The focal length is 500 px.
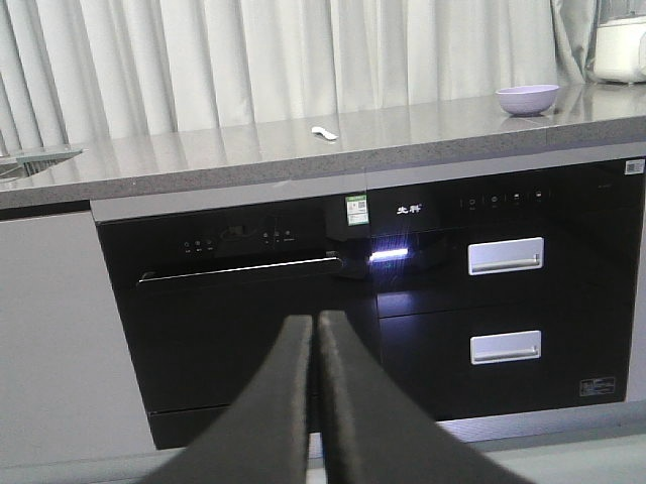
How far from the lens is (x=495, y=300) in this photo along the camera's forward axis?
1.15 metres

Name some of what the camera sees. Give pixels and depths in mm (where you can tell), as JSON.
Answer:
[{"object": "spoon", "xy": [323, 132]}, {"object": "sink", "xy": [35, 157], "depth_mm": 1523}, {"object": "bowl", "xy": [527, 99], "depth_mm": 1101}]

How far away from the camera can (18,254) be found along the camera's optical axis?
1082mm

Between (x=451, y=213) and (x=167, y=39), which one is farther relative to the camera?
(x=167, y=39)

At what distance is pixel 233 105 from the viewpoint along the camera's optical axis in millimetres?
1615

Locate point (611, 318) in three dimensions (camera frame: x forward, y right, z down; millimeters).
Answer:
(1168, 692, 222)

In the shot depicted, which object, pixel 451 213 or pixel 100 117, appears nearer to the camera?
pixel 451 213

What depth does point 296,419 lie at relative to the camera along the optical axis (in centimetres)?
7.5

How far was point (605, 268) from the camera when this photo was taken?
1.13 metres

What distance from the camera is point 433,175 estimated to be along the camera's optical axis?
3.449 ft

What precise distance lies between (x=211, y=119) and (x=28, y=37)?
600mm

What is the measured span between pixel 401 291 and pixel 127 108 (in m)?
1.09

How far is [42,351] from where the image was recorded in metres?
1.16

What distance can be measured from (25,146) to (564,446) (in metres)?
1.82

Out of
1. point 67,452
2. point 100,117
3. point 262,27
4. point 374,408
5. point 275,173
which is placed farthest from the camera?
point 100,117

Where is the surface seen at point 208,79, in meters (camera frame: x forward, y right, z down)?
(1.596, -0.324, -0.452)

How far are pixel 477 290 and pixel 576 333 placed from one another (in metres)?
0.27

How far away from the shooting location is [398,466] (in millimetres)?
62
